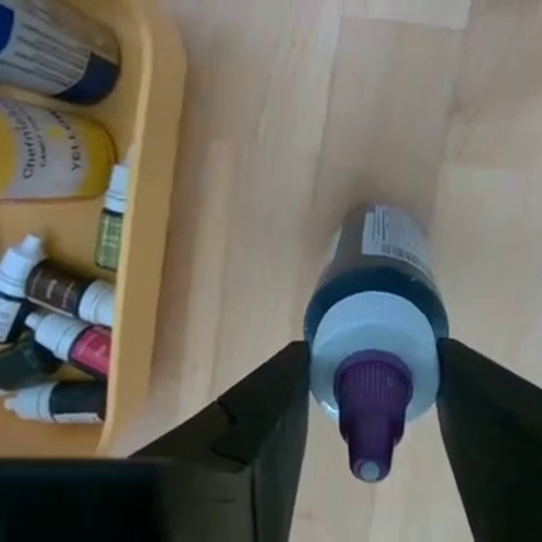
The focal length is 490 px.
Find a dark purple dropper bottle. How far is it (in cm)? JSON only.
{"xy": [374, 377], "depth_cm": 9.0}
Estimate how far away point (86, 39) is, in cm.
17.0
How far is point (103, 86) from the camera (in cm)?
18.7
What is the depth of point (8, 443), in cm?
19.7
